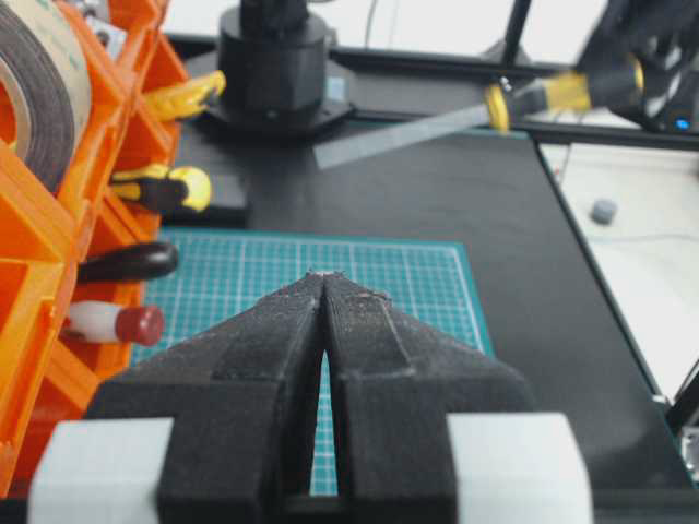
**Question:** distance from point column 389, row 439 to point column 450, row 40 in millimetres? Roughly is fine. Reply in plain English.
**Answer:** It comes to 2056 millimeters.

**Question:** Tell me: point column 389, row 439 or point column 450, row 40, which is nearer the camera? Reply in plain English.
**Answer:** Point column 389, row 439 is closer to the camera.

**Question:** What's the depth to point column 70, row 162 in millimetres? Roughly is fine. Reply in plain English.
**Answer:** 272 millimeters or so.

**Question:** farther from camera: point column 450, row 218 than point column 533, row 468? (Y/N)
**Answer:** Y

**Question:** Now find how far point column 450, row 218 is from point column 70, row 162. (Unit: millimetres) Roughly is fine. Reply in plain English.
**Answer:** That's roughly 504 millimeters.

